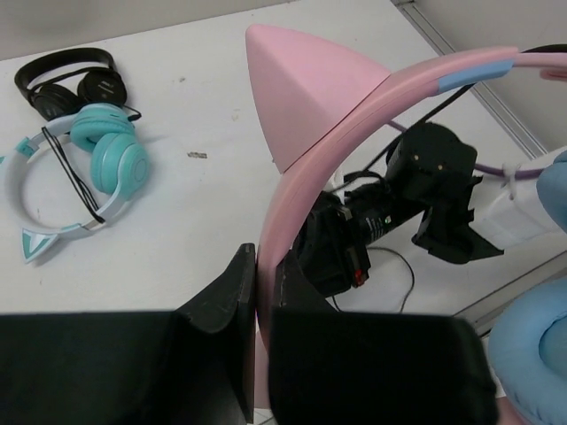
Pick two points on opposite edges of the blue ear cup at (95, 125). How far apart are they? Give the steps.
True span ≈ 8.1 cm
Edge pixels: (70, 136), (125, 114)
Apparent span = √((125 - 70)² + (136 - 114)²) = 59 px
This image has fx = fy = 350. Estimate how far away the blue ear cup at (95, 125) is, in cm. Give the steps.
Distance from the camera = focal length · true span / apparent span = 350 · 8.1 / 59 = 48.1 cm
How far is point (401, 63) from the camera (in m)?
0.706
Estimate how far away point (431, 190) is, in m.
0.326
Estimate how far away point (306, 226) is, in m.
0.352
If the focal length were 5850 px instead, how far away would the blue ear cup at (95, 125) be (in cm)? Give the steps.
Distance from the camera = focal length · true span / apparent span = 5850 · 8.1 / 59 = 803.1 cm
